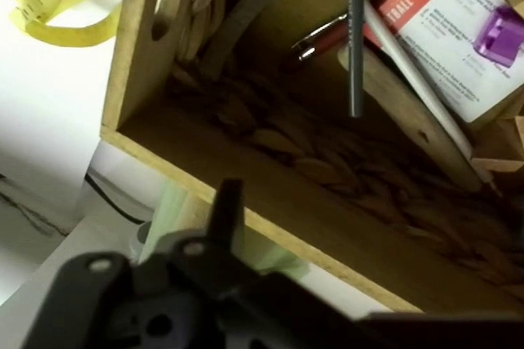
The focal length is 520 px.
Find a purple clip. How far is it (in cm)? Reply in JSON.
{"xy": [508, 31], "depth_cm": 26.3}
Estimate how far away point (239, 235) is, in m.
0.143
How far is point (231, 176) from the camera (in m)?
0.268
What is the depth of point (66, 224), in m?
0.496
